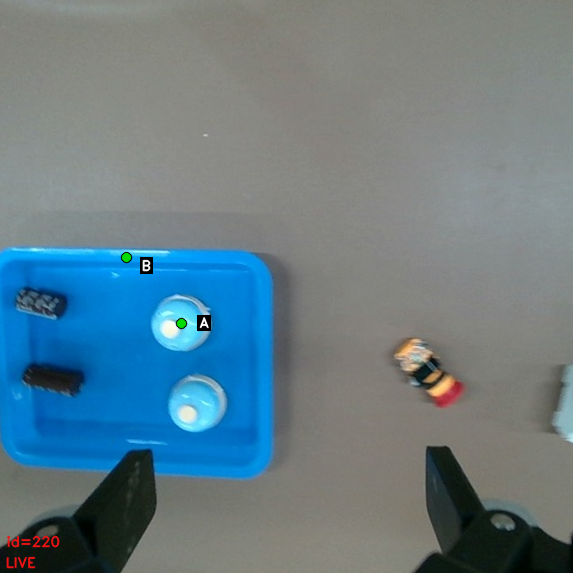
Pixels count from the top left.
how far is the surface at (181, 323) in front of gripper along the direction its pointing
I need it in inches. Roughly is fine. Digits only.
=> 14
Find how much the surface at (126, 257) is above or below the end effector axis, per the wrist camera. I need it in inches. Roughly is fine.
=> up: 2
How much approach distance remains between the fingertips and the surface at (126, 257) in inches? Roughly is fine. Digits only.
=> 14
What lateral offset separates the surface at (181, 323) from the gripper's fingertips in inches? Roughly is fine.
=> left: 5
